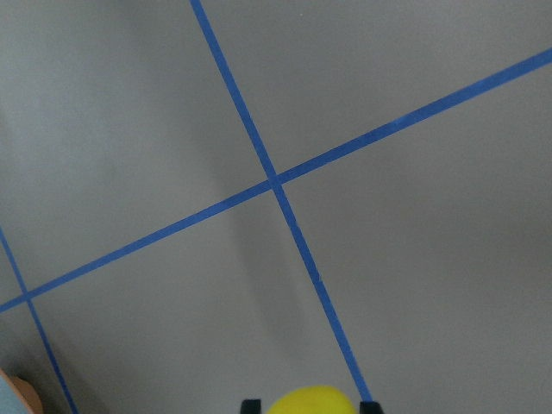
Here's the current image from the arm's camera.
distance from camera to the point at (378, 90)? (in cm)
33.9 centimeters
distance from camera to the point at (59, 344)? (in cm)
52.8 centimeters
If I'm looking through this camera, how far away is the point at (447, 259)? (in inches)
13.3 inches
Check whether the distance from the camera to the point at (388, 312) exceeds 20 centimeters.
yes
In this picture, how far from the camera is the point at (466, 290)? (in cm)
33.5 centimeters
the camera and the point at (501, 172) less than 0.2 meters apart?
no
